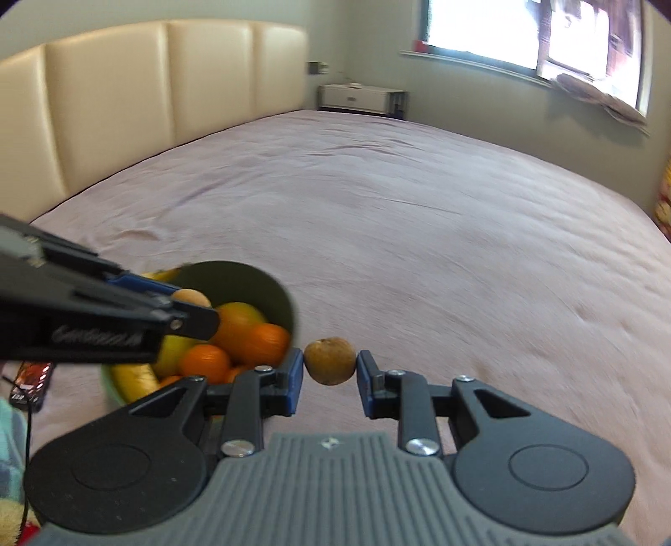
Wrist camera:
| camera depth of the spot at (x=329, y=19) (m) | 1.58 |
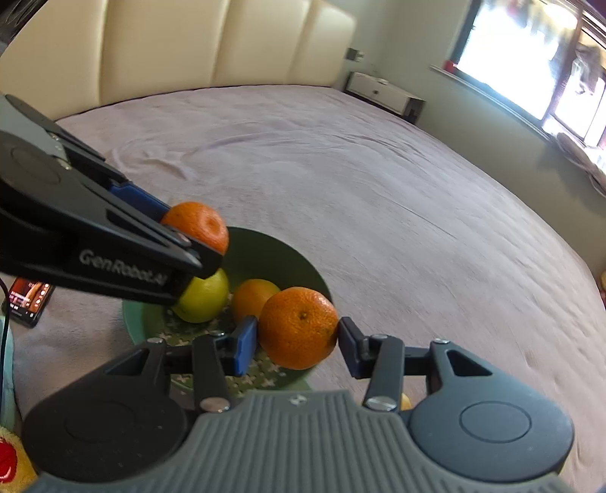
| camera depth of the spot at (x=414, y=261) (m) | 0.49 |
